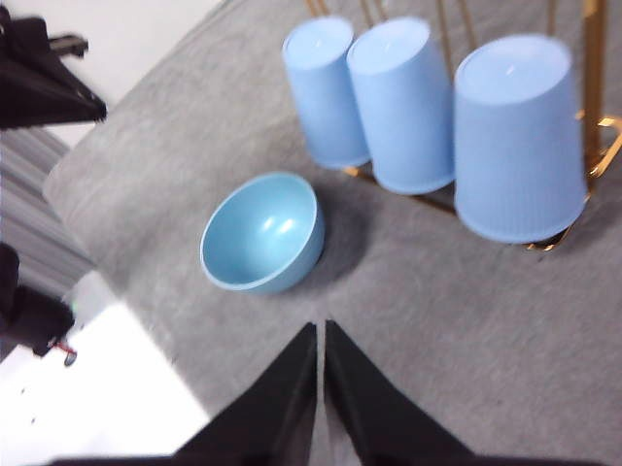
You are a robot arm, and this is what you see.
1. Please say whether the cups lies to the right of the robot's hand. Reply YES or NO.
YES
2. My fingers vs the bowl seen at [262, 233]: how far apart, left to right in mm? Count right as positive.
-56
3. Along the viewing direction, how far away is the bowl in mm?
436
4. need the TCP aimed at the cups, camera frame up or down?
up
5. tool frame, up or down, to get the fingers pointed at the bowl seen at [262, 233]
down
